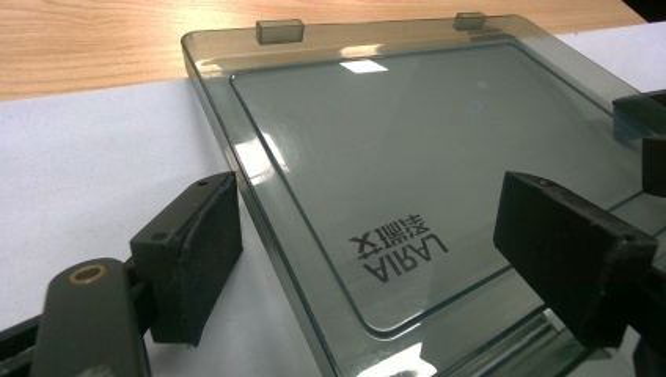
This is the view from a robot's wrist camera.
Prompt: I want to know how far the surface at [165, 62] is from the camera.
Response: 15.8cm.

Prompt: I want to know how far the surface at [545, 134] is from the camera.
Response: 16.9cm.

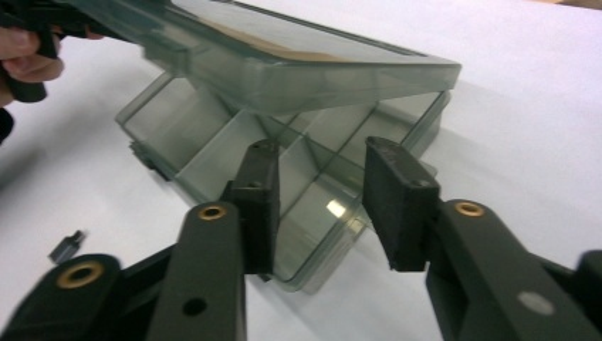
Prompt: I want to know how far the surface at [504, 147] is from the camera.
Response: 17.5cm.

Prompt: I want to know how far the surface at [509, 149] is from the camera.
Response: 17.4cm.

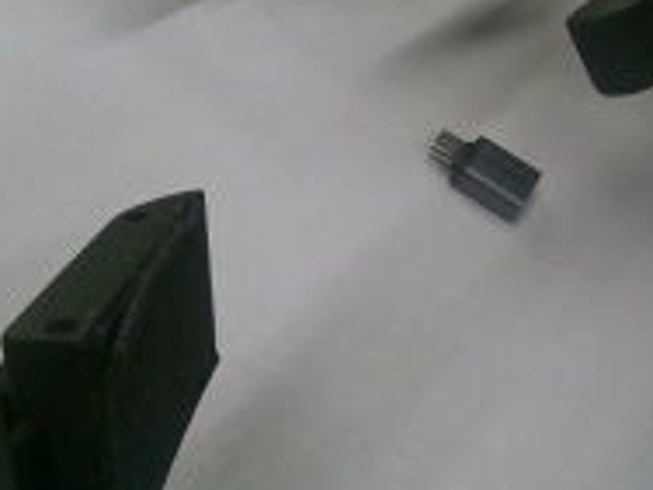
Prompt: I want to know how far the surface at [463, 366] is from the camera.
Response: 15.4cm.

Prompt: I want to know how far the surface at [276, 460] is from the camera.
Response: 13.6cm.

